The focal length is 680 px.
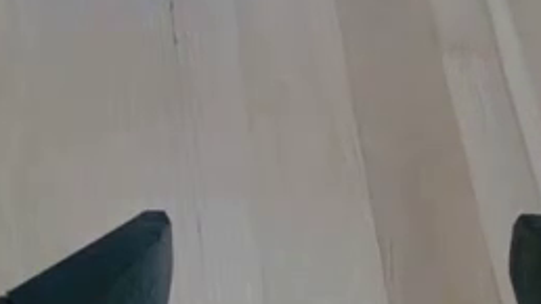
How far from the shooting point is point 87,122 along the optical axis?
0.252 meters

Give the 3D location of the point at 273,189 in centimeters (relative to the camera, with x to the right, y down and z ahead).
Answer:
(0.1, 1.4, 26.0)

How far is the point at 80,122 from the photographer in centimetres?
25.1

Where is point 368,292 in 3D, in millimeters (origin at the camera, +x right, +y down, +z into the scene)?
(36, 52, 252)

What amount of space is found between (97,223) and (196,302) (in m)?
0.044

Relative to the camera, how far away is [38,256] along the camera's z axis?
22.7 centimetres

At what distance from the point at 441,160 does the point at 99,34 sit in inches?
5.91

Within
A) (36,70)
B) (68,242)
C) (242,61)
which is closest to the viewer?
(68,242)

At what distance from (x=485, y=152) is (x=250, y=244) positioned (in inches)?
4.56

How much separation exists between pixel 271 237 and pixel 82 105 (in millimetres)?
86

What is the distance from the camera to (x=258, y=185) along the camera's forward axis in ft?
0.851

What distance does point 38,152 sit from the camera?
24.2 cm

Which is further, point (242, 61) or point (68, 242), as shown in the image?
point (242, 61)

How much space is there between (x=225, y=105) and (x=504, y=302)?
0.442 feet

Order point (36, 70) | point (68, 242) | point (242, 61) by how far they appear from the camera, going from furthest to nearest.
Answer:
1. point (242, 61)
2. point (36, 70)
3. point (68, 242)

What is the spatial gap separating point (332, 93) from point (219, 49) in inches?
2.01

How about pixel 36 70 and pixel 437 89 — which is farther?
pixel 437 89

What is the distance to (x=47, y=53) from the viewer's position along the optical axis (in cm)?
25.9

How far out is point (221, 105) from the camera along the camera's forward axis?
0.270 metres

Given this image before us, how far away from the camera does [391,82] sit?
0.974ft

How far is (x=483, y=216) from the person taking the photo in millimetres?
280

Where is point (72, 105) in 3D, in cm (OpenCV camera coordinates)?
(-7.4, -1.7, 25.3)

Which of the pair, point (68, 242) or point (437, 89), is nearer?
point (68, 242)
